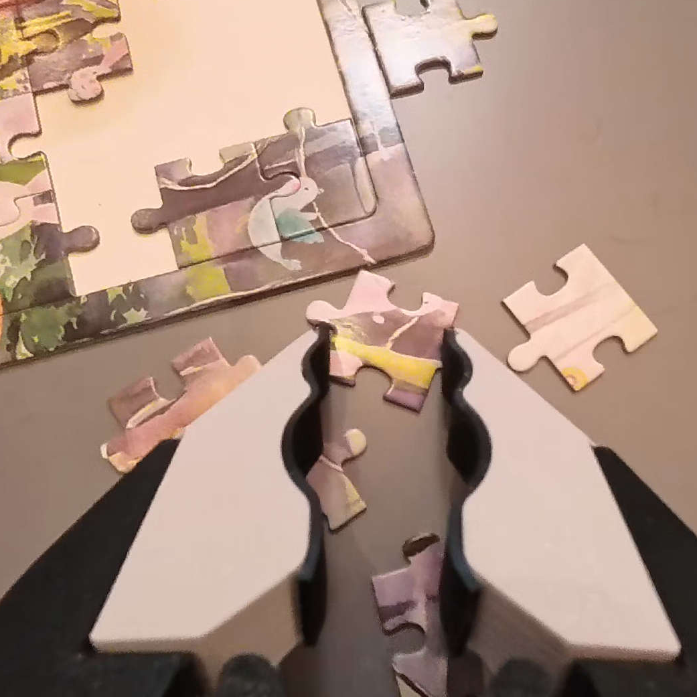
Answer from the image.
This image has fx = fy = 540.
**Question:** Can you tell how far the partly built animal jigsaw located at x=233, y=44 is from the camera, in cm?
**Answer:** Around 18.6cm.

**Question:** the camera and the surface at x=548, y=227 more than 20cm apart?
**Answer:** no

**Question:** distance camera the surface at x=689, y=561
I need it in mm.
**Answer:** That's 67mm.

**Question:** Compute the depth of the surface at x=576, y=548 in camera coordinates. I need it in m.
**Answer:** Around 0.071m.

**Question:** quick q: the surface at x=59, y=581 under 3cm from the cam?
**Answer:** no

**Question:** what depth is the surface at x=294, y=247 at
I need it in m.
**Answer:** Roughly 0.166m.

